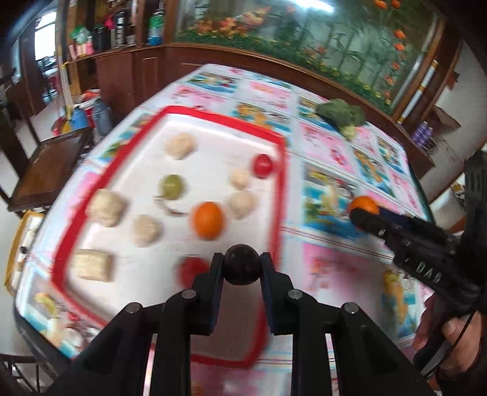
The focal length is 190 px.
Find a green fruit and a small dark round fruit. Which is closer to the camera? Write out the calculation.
Green fruit: at (172, 186), depth ~ 18.4 cm
Small dark round fruit: at (242, 263), depth ~ 10.5 cm
Comparison: 10.5 < 18.4
Closer: small dark round fruit
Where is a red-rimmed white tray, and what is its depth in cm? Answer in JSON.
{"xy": [275, 195], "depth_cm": 22.0}
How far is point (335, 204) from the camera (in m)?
0.26
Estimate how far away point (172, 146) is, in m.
0.21
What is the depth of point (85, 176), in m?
0.18
